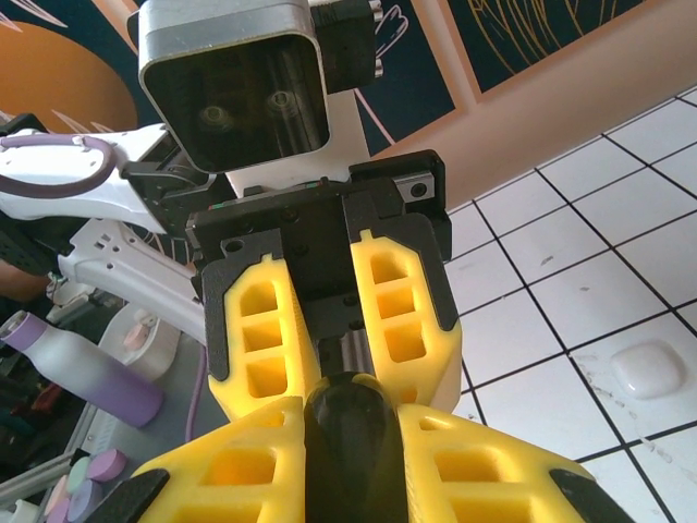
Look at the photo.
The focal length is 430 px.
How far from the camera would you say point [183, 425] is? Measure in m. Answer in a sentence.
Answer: Point [183, 425] is at a depth of 0.648 metres.
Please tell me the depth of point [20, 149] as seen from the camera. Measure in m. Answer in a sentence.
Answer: The range from the camera to point [20, 149] is 0.324 metres.
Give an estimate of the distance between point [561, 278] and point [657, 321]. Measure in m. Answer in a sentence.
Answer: Measured point to point, point [561, 278] and point [657, 321] are 0.106 metres apart.
